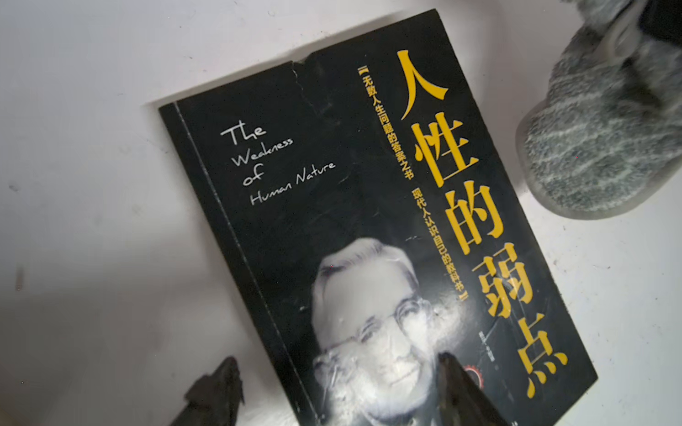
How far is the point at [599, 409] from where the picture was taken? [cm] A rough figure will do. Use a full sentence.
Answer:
The range from the camera to the point at [599, 409] is 20 cm.
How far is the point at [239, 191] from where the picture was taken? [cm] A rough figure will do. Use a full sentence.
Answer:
The range from the camera to the point at [239, 191] is 13 cm.
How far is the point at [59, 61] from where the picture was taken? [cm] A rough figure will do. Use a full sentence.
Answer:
The range from the camera to the point at [59, 61] is 12 cm.
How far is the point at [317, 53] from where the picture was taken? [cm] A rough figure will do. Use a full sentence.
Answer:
The range from the camera to the point at [317, 53] is 15 cm.
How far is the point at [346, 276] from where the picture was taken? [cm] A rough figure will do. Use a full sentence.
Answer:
The range from the camera to the point at [346, 276] is 14 cm.
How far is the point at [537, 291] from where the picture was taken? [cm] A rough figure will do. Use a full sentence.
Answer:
The range from the camera to the point at [537, 291] is 18 cm.
